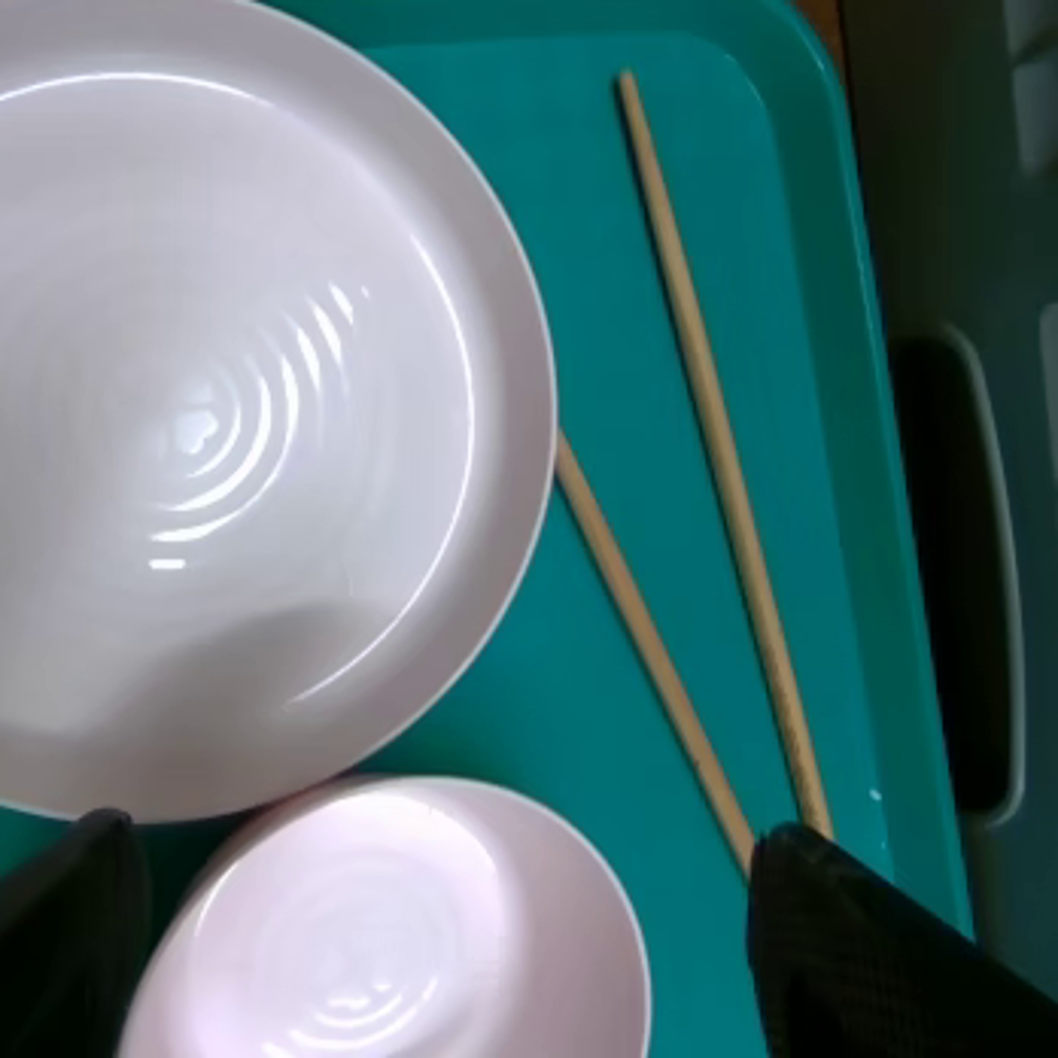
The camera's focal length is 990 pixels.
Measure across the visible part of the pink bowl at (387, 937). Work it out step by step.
Physical size ≈ 10.4 cm
Edges: (177, 916), (636, 916)
Size in pixels = 636 - 177 = 459 px
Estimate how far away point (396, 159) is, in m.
0.243
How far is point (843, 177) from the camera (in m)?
0.288
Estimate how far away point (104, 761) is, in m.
0.227
